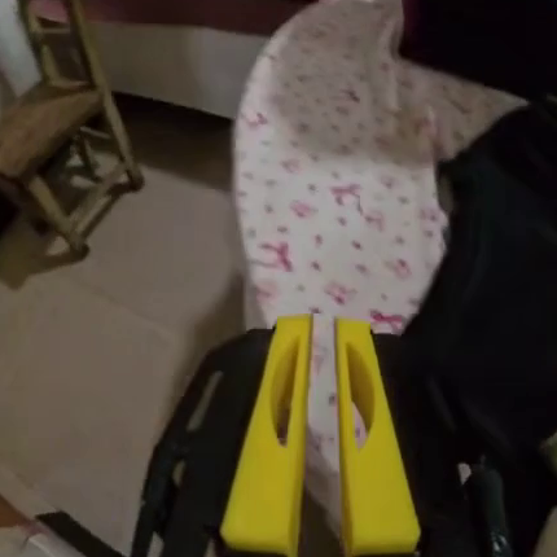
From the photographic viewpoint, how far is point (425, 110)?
379mm

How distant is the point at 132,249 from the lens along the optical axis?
134.4cm

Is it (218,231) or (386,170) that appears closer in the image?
(386,170)

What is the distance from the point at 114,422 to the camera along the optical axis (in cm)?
104.9

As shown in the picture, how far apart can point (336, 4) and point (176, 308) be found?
3.279ft

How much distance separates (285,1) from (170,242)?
0.893m

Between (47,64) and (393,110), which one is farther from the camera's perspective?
(47,64)

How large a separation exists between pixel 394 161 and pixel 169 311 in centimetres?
103.5

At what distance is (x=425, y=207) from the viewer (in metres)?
0.308

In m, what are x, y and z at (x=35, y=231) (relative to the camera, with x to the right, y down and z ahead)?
(-1.055, -0.226, 1.403)

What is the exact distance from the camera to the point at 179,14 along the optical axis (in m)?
0.999

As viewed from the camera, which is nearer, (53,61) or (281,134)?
(281,134)

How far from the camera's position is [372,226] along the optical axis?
0.298 metres

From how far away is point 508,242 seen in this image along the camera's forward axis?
10.80 inches

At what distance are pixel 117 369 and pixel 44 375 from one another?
0.296 m

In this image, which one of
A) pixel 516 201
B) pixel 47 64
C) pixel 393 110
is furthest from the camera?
pixel 47 64

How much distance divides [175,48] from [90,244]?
79.5 centimetres

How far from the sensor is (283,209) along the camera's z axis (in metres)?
0.308

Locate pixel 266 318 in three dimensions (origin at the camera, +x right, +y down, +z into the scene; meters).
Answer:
(-0.009, 0.028, 0.260)

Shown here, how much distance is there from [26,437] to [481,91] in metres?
1.517

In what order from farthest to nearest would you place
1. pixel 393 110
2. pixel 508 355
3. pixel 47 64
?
pixel 47 64 → pixel 393 110 → pixel 508 355

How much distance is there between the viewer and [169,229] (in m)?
1.376

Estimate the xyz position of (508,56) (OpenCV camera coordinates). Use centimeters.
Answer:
(28.9, -30.4, 37.2)
